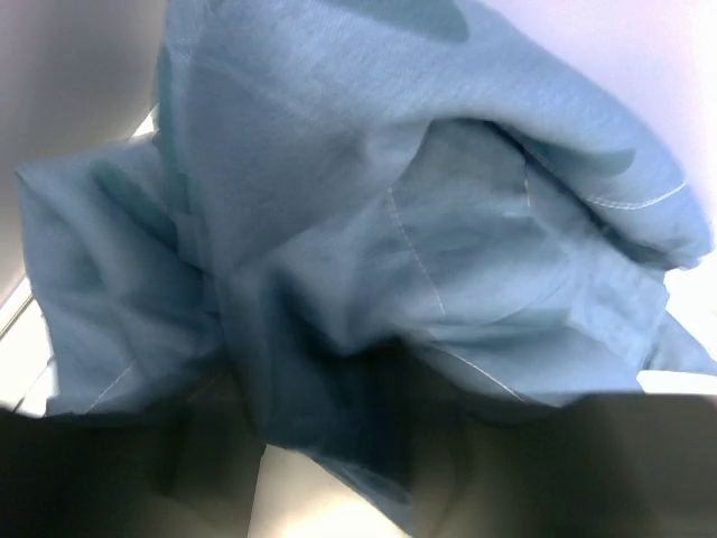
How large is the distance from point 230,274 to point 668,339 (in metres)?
0.221

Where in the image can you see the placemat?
(370, 202)

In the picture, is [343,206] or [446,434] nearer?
[446,434]

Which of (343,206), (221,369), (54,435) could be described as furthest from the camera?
(343,206)

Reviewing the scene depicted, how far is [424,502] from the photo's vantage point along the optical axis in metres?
0.098

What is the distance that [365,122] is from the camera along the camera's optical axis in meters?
0.109

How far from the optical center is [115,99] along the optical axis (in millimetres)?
161

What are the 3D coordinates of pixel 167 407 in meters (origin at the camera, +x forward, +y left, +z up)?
(0.073, 0.031, -0.022)

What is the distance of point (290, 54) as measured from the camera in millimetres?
101

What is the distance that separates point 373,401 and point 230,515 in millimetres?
44

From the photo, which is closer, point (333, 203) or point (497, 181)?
point (333, 203)

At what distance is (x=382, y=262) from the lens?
123 millimetres

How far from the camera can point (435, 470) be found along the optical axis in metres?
0.084

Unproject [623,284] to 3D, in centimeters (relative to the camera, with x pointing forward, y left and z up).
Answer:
(20.1, -12.5, -0.4)

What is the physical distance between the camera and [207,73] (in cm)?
10.1

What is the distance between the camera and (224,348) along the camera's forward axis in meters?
0.112

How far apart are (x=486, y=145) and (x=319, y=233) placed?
0.236 feet

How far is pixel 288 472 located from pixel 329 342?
7.8cm
